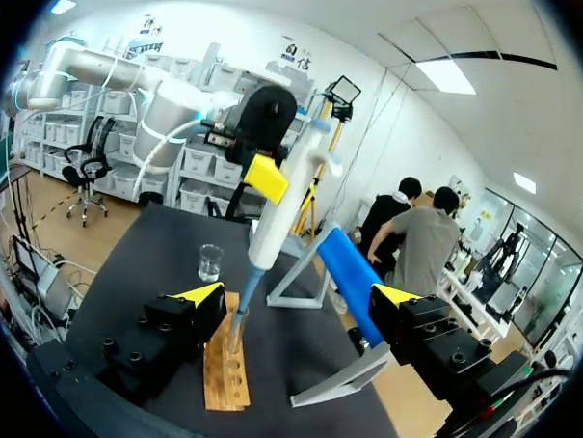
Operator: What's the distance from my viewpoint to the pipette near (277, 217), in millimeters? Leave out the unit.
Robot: 176
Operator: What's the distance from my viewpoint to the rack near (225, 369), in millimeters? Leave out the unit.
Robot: 244
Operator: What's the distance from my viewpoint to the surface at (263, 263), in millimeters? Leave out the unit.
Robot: 192
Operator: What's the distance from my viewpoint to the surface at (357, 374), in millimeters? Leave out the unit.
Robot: 221
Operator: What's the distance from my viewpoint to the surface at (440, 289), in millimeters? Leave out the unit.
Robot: 1252
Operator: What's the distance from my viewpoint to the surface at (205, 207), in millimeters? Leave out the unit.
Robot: 1998
